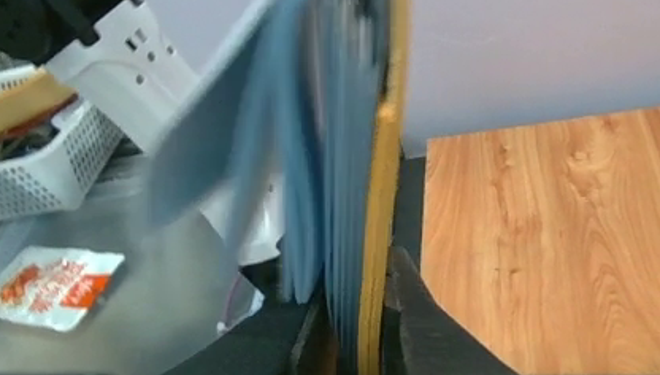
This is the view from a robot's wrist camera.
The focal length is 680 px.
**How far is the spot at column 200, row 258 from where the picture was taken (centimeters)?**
74.6 cm

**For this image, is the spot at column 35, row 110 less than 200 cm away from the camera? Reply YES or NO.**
YES

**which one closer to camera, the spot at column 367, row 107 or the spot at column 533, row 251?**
The spot at column 367, row 107

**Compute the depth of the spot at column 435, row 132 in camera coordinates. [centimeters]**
82.2 cm

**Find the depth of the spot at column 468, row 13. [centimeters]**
71.8 cm

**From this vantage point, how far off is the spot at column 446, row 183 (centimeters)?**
72.9 cm

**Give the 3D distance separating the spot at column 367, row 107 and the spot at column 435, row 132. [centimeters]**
73.1 cm

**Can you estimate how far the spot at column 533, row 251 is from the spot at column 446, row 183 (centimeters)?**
14.0 cm

